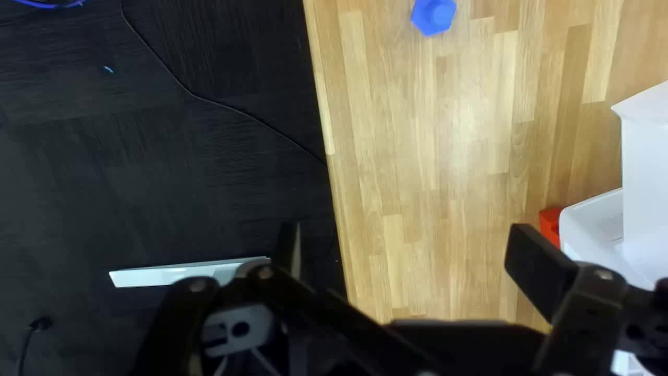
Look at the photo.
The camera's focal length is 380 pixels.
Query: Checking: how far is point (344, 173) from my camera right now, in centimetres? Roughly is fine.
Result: 51 centimetres
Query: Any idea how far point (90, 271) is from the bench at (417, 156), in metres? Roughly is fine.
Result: 1.68 metres
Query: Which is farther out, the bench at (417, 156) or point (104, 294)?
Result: point (104, 294)
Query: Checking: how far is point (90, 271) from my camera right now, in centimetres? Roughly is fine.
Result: 165 centimetres
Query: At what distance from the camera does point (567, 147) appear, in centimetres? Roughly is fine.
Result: 49 centimetres
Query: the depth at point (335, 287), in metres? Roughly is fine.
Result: 1.63 metres
